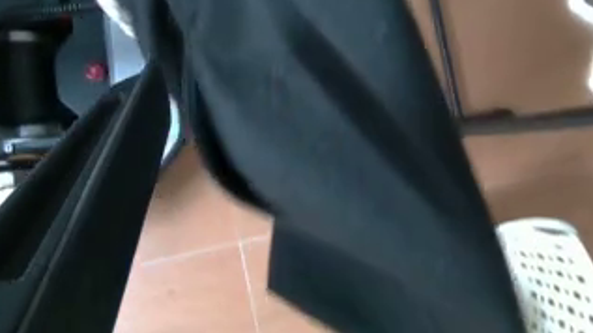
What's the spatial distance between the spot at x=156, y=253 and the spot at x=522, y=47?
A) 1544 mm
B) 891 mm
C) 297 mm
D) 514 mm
B) 891 mm
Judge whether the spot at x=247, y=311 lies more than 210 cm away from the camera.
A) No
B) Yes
A) No
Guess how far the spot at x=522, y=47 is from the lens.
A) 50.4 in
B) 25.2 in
A) 50.4 in
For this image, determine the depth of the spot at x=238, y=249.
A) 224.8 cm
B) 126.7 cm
B) 126.7 cm
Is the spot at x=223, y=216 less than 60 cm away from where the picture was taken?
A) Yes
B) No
B) No
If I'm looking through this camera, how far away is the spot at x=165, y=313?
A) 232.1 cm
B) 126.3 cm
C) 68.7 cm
B) 126.3 cm
